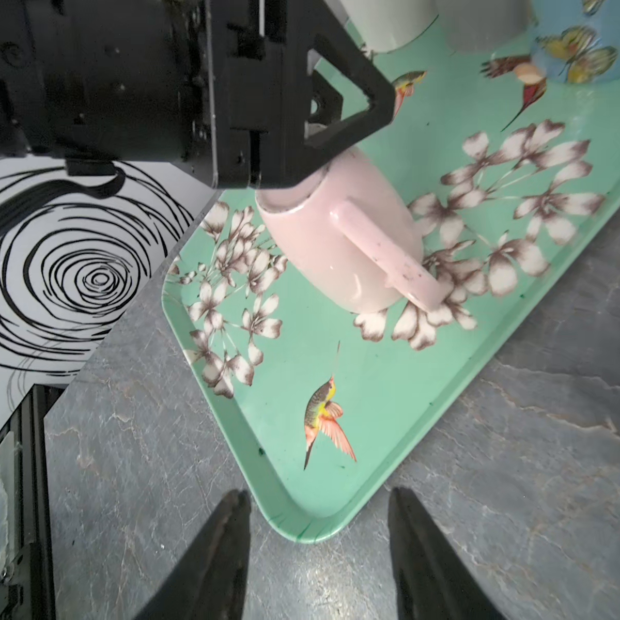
> If I nudge the handle near <409, 278> away from the blue butterfly mug near <595, 40>, which way does it travel in the photo, left or right?
left
> Scanning this photo from bottom to top, which do you reach first, the blue butterfly mug near <595, 40> or the handle near <409, 278>?
the handle
> With a barrier placed midway between the handle near <409, 278> and the blue butterfly mug near <595, 40>, which side of it in the image, left or right, would the arm reach to grab the blue butterfly mug near <595, 40>?
right
